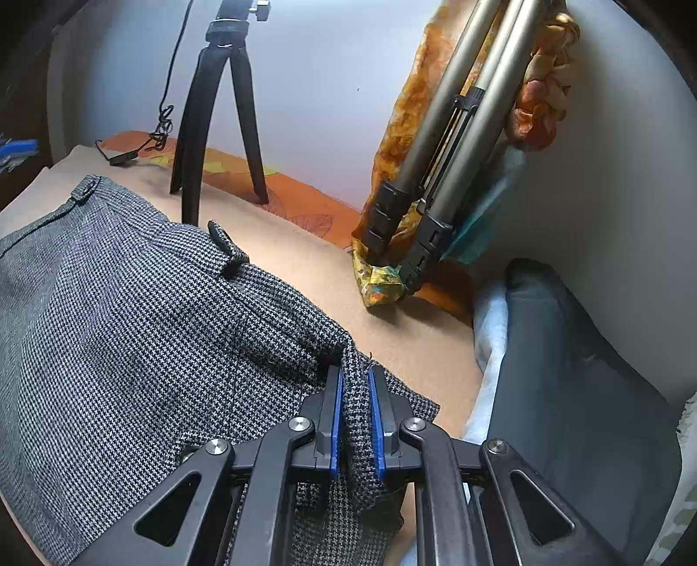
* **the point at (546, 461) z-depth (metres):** 0.095
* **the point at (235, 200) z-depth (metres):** 0.240
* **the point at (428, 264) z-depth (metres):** 0.182
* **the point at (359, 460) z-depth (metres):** 0.107
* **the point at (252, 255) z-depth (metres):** 0.202
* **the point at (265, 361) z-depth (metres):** 0.125
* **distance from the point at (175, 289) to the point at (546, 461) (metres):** 0.218
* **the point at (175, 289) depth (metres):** 0.124
